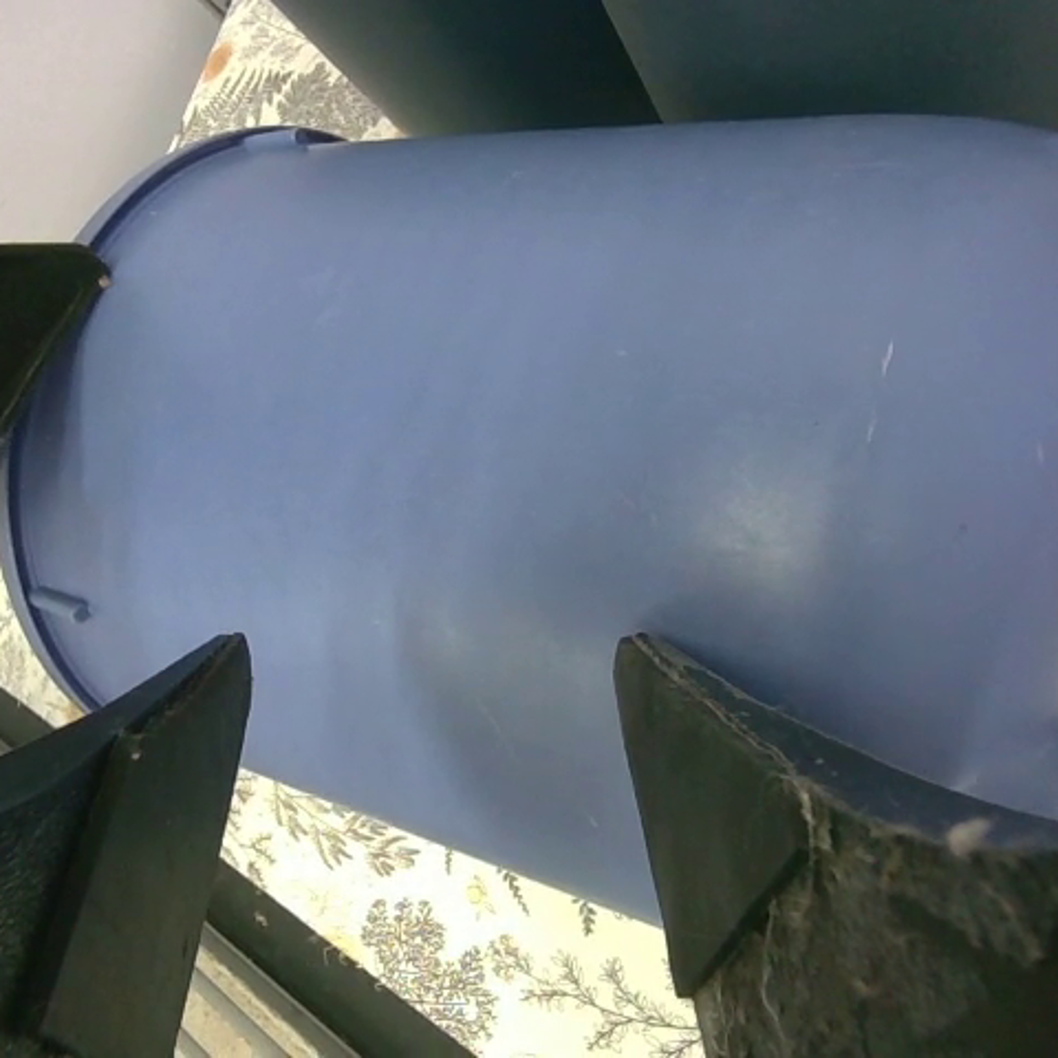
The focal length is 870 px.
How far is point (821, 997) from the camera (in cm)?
7.2
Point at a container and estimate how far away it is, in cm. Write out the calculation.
Pixel: (441, 417)
Edges: (560, 133), (577, 891)
Apparent span = √((577 − 560)² + (891 − 133)²) = 758 px
Actual span ≈ 17.3 cm
Distance from the camera = focal length × actual span ÷ apparent span = 870 × 17.3 ÷ 758 = 19.9 cm
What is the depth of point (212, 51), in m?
0.801
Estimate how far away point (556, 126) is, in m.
0.399
